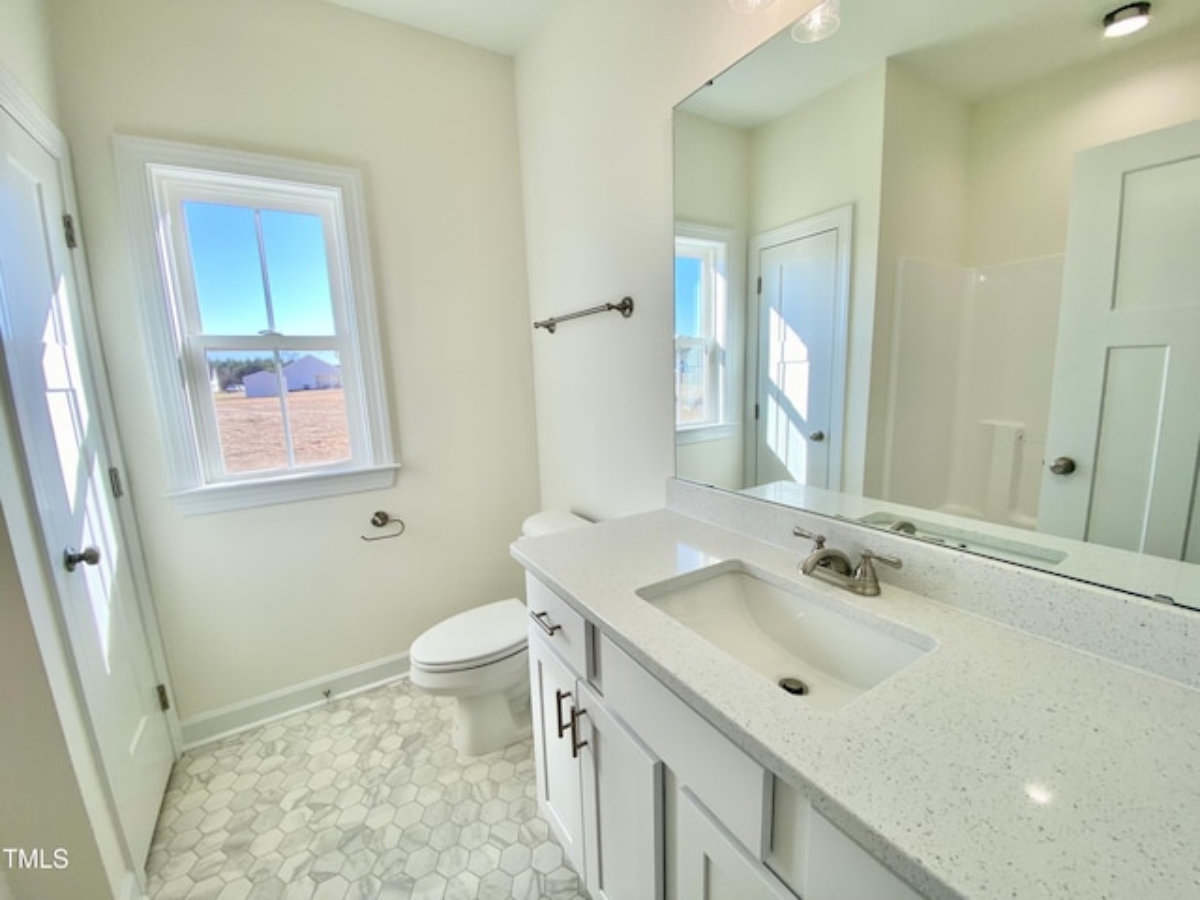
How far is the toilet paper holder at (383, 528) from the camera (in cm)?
205.1
